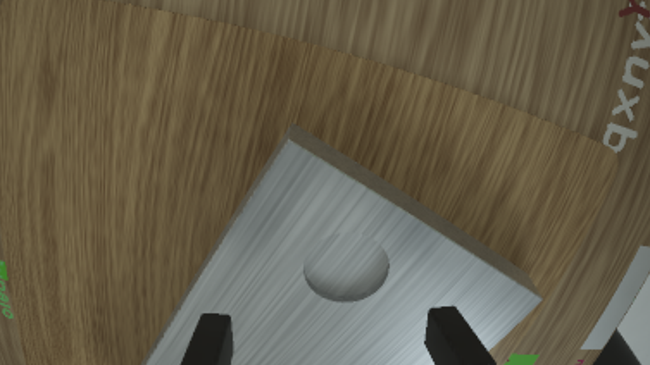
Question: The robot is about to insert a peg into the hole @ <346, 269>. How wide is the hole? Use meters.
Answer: About 0.032 m.

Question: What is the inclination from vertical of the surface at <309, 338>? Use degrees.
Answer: About 90 degrees.

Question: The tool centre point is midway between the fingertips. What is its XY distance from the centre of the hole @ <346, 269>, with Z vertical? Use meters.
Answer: About 0.007 m.

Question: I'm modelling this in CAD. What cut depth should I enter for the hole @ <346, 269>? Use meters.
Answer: About 0.004 m.

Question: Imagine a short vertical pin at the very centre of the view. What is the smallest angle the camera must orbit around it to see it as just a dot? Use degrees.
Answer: About 24 degrees.

